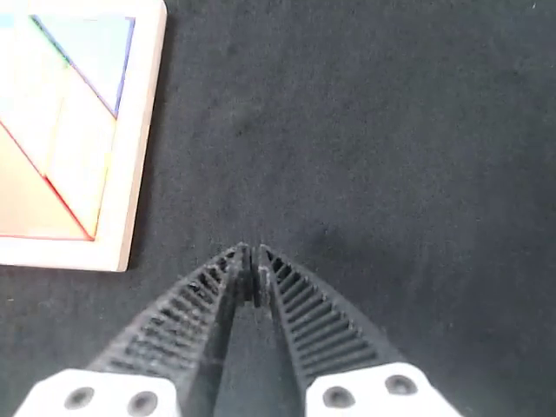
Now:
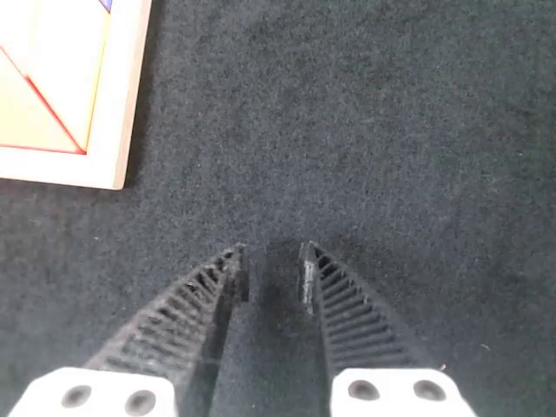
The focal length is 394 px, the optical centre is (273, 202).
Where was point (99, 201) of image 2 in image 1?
[104, 283]
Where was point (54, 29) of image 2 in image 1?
[67, 134]
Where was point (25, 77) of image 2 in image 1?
[43, 177]
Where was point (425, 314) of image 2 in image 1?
hidden
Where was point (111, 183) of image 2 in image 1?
[116, 266]
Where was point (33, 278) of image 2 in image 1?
[42, 358]
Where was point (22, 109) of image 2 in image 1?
[37, 203]
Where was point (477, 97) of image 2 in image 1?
[434, 172]
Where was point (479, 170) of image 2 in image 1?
[443, 235]
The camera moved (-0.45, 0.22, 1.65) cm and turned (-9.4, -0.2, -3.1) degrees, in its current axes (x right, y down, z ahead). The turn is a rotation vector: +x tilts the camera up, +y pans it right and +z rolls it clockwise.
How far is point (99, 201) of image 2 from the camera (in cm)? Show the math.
In image 1: (104, 283)
Lens distortion: small
Corrected for the turn = (104, 283) rotated by (9.4, 0.2, 3.1) degrees = (106, 208)
Disparity in x = 106 - 99 = 7 px, too small to triangulate
Depth by eye ≈ 13.6 cm
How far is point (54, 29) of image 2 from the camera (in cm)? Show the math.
In image 1: (67, 134)
Lens distortion: small
Corrected for the turn = (67, 134) rotated by (9.4, 0.2, 3.1) degrees = (65, 53)
Disparity in y = 53 - 29 = 24 px
Pixels from centre = 53 - 202 = -149 px
Depth = (focal length * move down - pixels from centre * move ahead) / disparity = (394 * 0.22 - (-149) * 1.65) / 24 = (86.68 - (-245.85)) / 24 = 332.53 / 24 = 13.9 cm
